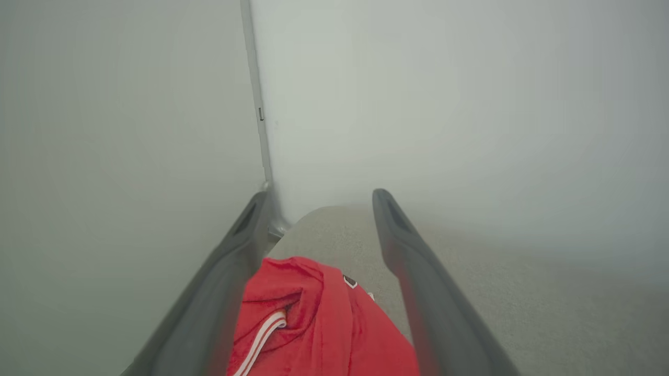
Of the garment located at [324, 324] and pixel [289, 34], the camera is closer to the garment located at [324, 324].
